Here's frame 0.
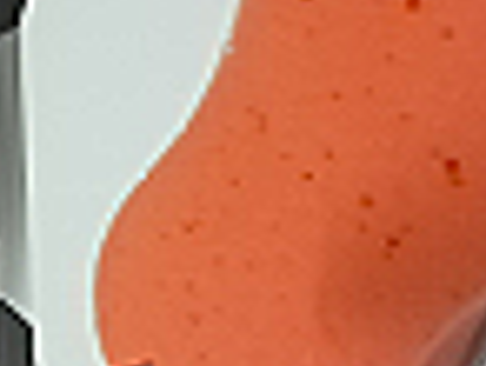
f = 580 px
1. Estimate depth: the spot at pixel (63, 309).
37.8 centimeters
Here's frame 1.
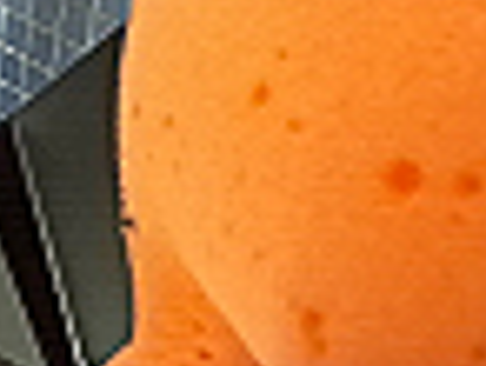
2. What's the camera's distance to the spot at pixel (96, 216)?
43.0 centimeters
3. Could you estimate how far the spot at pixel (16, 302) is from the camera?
46.0 centimeters
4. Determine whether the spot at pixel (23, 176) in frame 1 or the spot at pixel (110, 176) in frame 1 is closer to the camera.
The spot at pixel (110, 176) in frame 1
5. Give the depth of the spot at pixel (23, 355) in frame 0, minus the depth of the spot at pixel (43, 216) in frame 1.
27.7 centimeters
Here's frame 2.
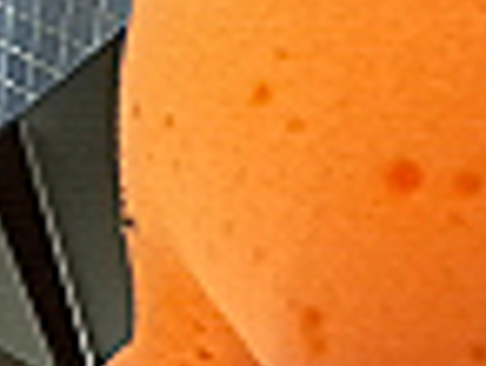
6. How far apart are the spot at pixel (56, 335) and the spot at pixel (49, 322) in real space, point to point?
1.1 centimeters
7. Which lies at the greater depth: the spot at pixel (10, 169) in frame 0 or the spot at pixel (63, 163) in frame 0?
The spot at pixel (10, 169) in frame 0
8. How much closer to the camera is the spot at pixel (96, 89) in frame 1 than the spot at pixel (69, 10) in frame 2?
29.8 centimeters
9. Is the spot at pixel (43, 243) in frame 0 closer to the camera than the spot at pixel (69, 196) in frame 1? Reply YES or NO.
YES
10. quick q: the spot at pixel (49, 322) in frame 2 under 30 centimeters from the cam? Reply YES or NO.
NO
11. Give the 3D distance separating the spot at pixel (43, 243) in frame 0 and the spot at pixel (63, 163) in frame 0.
5.7 centimeters
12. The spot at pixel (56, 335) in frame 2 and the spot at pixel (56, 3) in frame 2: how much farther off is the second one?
26.3 centimeters
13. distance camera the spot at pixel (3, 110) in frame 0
45.8 centimeters
